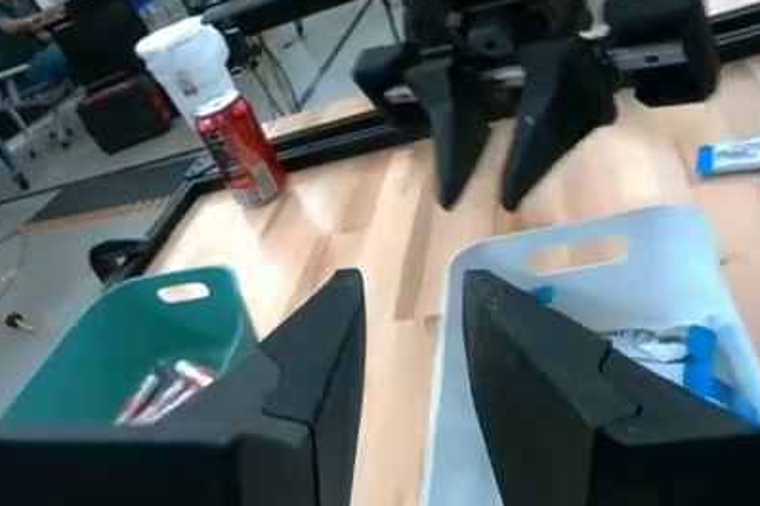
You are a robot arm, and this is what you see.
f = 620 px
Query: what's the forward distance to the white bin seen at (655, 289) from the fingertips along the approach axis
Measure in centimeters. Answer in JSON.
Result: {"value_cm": 21.0}
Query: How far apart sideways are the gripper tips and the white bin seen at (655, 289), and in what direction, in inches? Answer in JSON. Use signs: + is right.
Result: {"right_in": 6.2}
